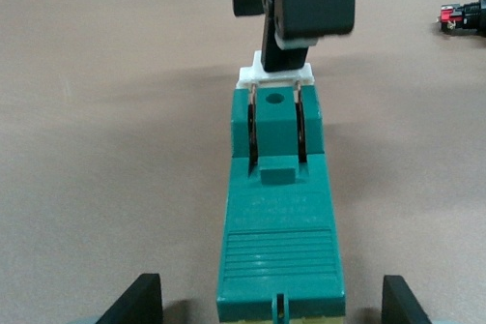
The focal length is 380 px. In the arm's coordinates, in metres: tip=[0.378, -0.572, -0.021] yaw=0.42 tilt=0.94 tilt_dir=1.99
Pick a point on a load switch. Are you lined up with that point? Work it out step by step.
Load switch: pixel (281, 239)
Where the gripper would land if lowered vertically: (272, 296)
Gap right in the image ≈ 0.006 m
Gap up in the image ≈ 0.002 m
Image right, in the arm's axes = (cos(yaw), sin(yaw)) = (cos(0.42), sin(0.42)) = (0.913, 0.408)
Image up, in the arm's axes = (-sin(yaw), cos(yaw)) = (-0.408, 0.913)
Move = gap right × image right + gap up × image up = 0.006 × (0.913, 0.408) + 0.002 × (-0.408, 0.913) = (0.005, 0.004) m
Goal = tip + move = (0.378, -0.572) + (0.005, 0.004) = (0.383, -0.568) m
Length of the move = √(0.005² + 0.004²) = 0.006 m
Lined up (within 0.02 m)? 0.006 < 0.02, so yes
